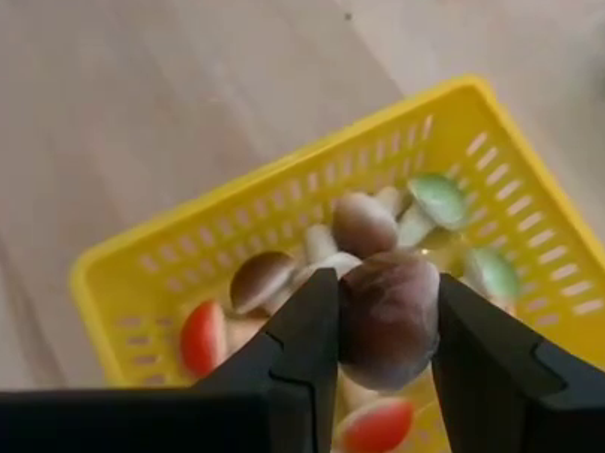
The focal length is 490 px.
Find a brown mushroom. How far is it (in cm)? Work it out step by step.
Location: (392, 286)
Edge pixels: (386, 389), (390, 252)
Size in the image = √((390 − 386)² + (389 − 252)²) = 137 px
Actual size ≈ 2.7 cm
Distance from the camera = focal length × actual size ÷ size in the image = 490 × 2.7 ÷ 137 = 9.7 cm
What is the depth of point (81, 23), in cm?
24.0
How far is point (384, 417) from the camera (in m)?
0.167
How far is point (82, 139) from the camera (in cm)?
22.1
